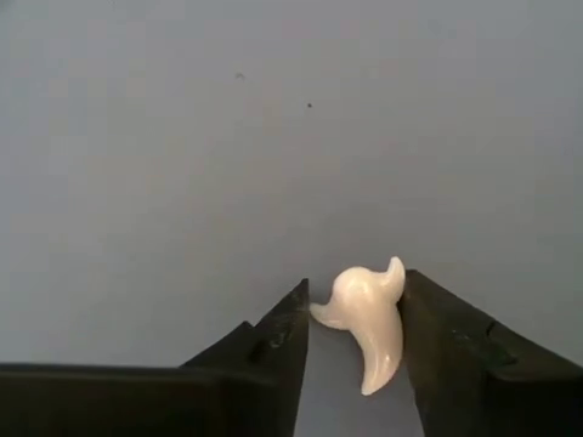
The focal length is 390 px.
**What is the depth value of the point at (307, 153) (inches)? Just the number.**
4.5

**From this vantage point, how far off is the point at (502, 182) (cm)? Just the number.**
11.0

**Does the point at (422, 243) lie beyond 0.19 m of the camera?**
nope

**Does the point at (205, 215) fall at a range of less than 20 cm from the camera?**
yep

